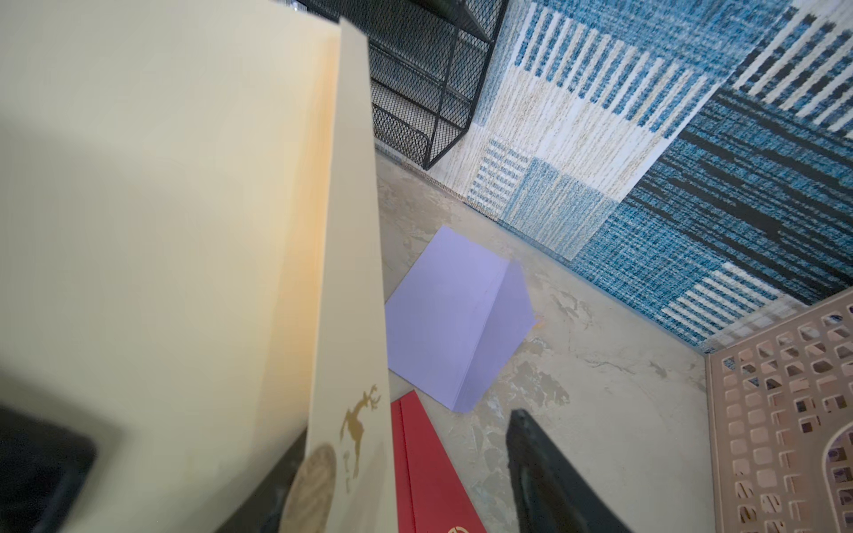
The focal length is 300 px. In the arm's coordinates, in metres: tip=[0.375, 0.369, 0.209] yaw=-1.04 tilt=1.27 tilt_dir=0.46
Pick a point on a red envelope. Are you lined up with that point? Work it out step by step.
Red envelope: at (433, 504)
Going straight down, the gripper lands at: (361, 525)
Offset right in the picture ≈ 0.056 m
Offset up in the picture ≈ 0.014 m
Picture right, in the arm's axes = (cos(yaw), sin(yaw)) = (cos(-1.04), sin(-1.04)) = (0.506, -0.862)
Picture up, in the arm's axes = (-sin(yaw), cos(yaw)) = (0.862, 0.506)
Move = offset right * picture right + offset up * picture up = 0.056 * (0.506, -0.862) + 0.014 * (0.862, 0.506) = (0.040, -0.041) m
New position = tip + move = (0.375, 0.369) + (0.040, -0.041) = (0.415, 0.328) m
Length of the move = sqrt(0.040^2 + (-0.041)^2) = 0.057 m
Lined up (within 0.02 m)? 0.057 >= 0.02, so no
